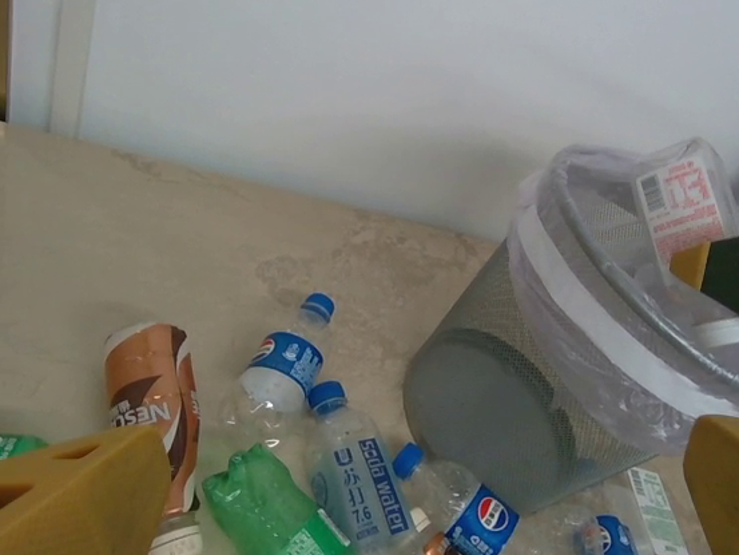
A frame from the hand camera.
Does nudging the green bottle at (x=283, y=536) toward the right edge of the picture mean closing in on the brown Nescafe bottle at (x=147, y=356) sideways?
Answer: no
Does moving the green bottle at (x=283, y=536) a short way to the right in the image take it farther from the brown Nescafe bottle at (x=147, y=356)?
Answer: yes
Cutting away the image from the top down, is the brown Nescafe bottle at (x=147, y=356) gone before the green bottle at (x=283, y=536)?
Answer: yes
